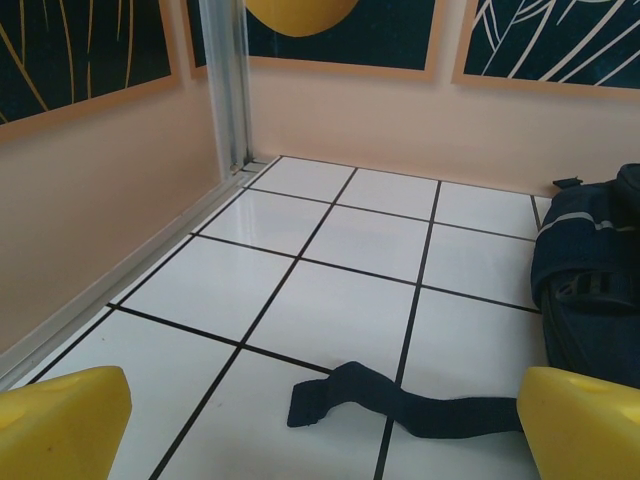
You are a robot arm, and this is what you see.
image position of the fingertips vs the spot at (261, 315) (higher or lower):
lower
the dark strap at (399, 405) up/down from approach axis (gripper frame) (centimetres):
down by 10.3
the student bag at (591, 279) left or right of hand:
right
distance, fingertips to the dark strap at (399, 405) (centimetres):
14.0
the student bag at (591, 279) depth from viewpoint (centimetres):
22.7
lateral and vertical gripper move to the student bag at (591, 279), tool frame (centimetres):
right by 15.6; down by 4.8
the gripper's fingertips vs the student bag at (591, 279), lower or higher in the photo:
lower
